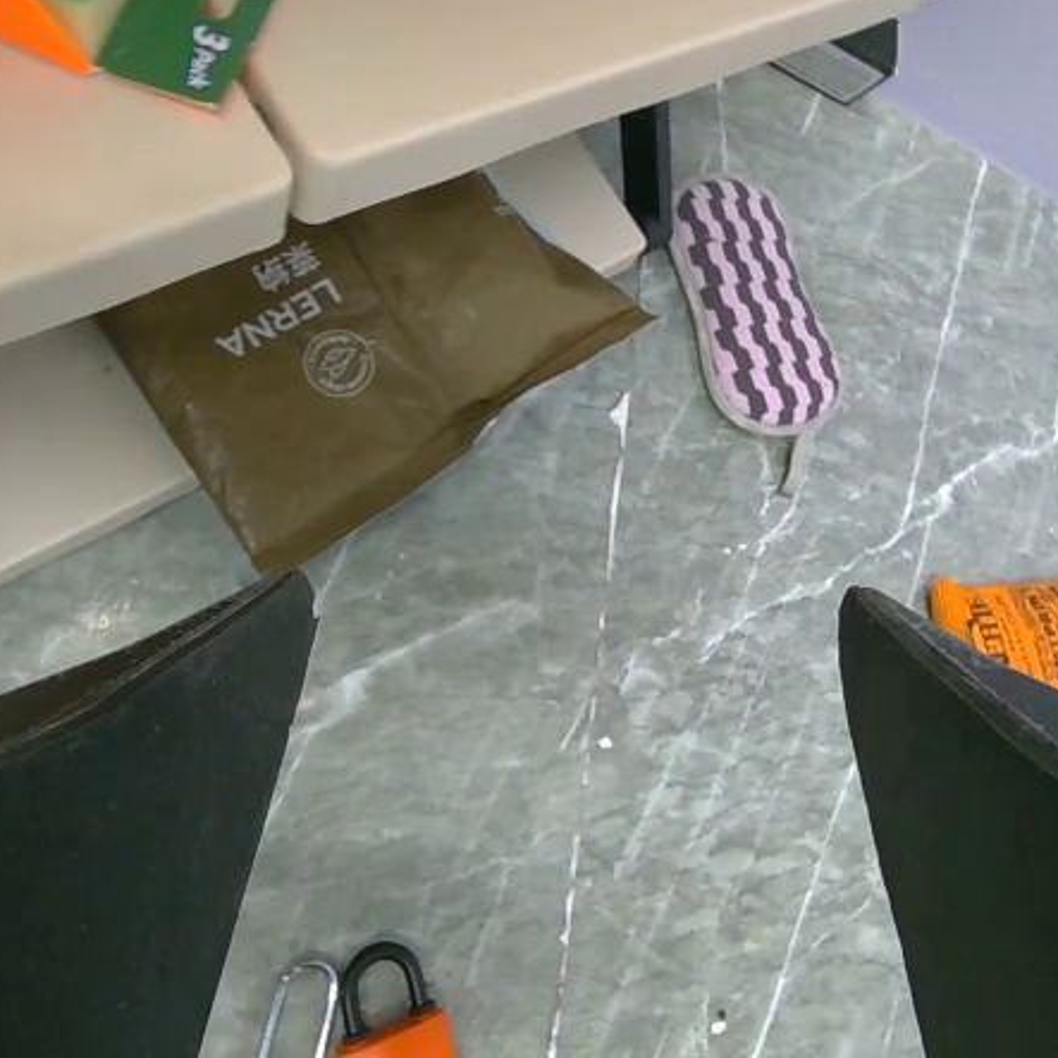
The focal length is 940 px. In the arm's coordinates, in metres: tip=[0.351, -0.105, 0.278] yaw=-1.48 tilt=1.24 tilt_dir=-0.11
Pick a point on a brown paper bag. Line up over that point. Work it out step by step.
Brown paper bag: at (318, 371)
Going straight down, the gripper lands at: (259, 707)
Offset right in the image ≈ -0.003 m
Offset up in the image ≈ 0.122 m
Image right, in the arm's axes = (cos(yaw), sin(yaw)) = (cos(-1.48), sin(-1.48)) = (0.091, -0.996)
Image up, in the arm's axes = (-sin(yaw), cos(yaw)) = (0.996, 0.091)
Move = offset right * image right + offset up * image up = -0.003 * (0.091, -0.996) + 0.122 * (0.996, 0.091) = (0.121, 0.014) m
Target = tip + move = (0.351, -0.105) + (0.121, 0.014) = (0.472, -0.091) m
Length of the move = sqrt(0.121^2 + 0.014^2) = 0.122 m
Lined up before moving (within 0.02 m)? 0.122 >= 0.02, so no
